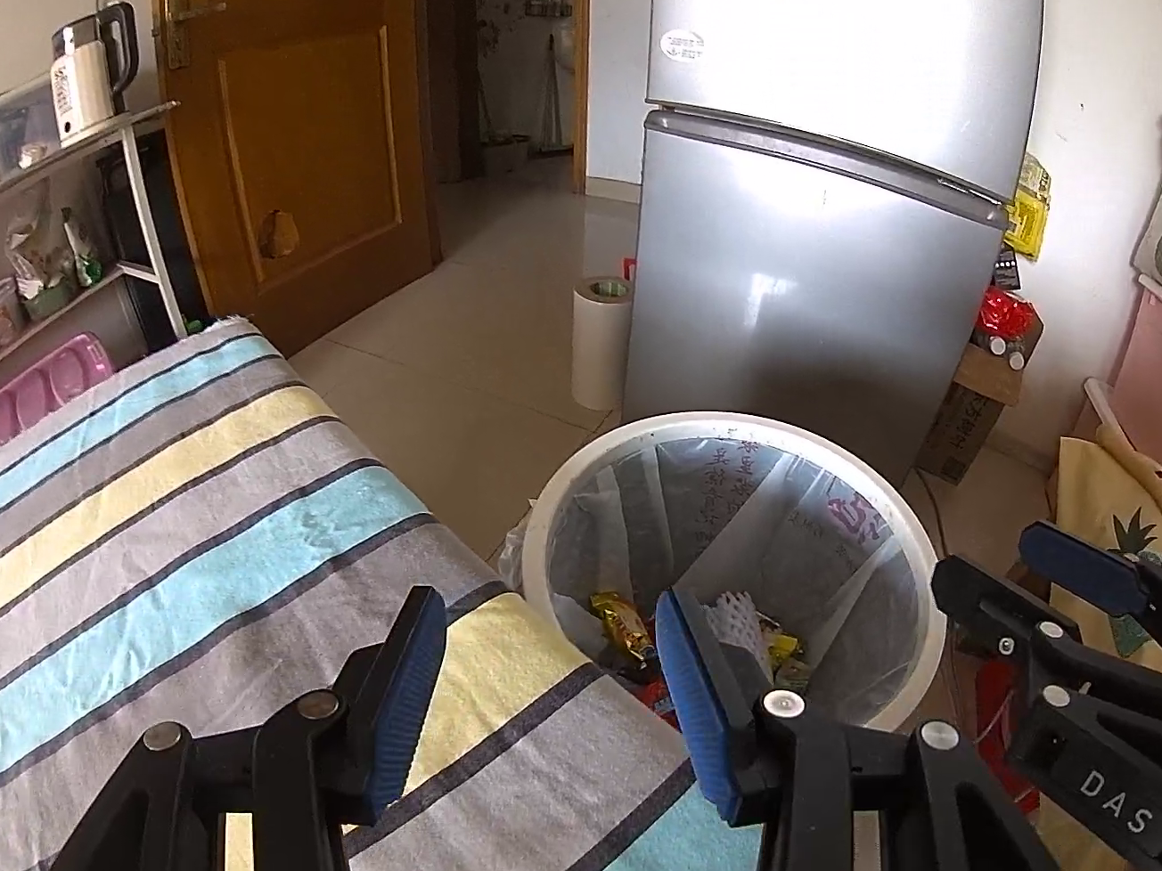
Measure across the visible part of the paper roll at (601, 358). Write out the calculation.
Real span ≈ 26.7 cm
Edges: (600, 409), (603, 277)
Apparent span = √((603 − 600)² + (409 − 277)²) = 132 px
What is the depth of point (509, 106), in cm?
288.5
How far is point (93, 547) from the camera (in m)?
0.21
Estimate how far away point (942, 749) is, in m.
0.06
